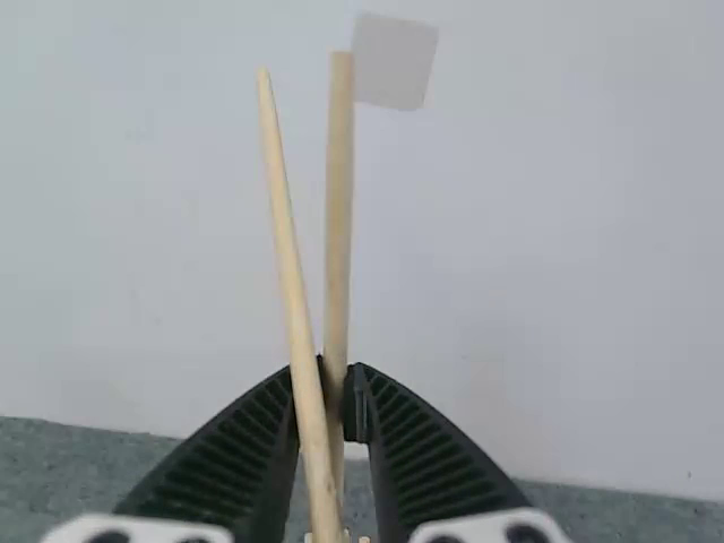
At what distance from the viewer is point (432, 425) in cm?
9.9

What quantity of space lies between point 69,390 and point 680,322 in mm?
548

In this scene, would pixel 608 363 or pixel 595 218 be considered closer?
pixel 595 218

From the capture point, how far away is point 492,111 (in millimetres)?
357

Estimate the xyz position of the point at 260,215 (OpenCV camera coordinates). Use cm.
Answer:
(-8.9, -4.5, 40.4)

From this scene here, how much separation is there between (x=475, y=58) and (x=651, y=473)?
0.413 m

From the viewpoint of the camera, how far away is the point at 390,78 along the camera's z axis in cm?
35.1

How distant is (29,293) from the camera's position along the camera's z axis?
0.448 metres

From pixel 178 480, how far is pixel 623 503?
50.4 centimetres

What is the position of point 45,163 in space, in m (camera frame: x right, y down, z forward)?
(-0.254, -0.085, 0.398)

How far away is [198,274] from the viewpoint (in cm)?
43.0

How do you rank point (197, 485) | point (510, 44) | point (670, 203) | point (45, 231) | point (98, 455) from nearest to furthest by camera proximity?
1. point (197, 485)
2. point (510, 44)
3. point (670, 203)
4. point (45, 231)
5. point (98, 455)

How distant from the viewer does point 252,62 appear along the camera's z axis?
0.355 meters

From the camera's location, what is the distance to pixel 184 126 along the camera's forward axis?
0.377m

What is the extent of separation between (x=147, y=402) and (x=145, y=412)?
0.50 inches

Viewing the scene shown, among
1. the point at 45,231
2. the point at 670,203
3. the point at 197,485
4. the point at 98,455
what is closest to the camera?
the point at 197,485

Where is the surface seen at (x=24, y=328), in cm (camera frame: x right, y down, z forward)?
(-31.6, 5.1, 46.4)

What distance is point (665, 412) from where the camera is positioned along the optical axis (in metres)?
0.456

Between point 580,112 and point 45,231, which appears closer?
point 580,112

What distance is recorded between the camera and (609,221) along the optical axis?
386mm

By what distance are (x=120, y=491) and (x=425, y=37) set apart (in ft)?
1.425

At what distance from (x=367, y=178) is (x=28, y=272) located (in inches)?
12.00

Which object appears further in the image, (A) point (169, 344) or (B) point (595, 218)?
(A) point (169, 344)
